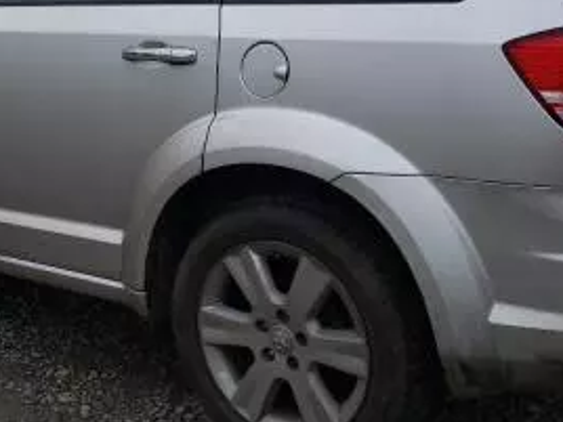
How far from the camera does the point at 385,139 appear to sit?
100 inches

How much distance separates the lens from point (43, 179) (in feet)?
10.6

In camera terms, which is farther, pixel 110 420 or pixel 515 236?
pixel 110 420

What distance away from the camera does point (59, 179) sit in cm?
318

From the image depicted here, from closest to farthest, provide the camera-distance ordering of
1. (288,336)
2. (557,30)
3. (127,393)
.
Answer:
(557,30)
(288,336)
(127,393)

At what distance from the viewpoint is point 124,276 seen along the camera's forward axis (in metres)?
3.13

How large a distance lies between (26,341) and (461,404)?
157 cm

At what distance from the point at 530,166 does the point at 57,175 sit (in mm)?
1484

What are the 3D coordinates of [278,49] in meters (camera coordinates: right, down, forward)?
(-0.01, -0.42, 2.69)

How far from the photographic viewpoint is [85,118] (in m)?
3.05

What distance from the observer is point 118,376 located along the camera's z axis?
3.55 metres

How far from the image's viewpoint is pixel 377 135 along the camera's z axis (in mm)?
2558

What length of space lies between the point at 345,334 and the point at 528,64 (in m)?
0.84

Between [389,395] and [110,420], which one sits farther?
[110,420]

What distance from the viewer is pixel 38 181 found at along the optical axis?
323 cm

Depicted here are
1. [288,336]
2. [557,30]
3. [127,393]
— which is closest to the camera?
[557,30]

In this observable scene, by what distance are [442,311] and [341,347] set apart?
0.31m

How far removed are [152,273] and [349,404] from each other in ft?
2.36

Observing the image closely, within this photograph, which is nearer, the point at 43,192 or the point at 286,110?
the point at 286,110

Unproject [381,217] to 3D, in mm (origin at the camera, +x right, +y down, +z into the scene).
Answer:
(244, 14, 2574)

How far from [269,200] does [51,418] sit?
106 cm

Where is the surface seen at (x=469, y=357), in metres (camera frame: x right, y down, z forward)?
(0.46, 0.35, 2.58)

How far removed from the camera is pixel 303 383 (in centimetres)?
284
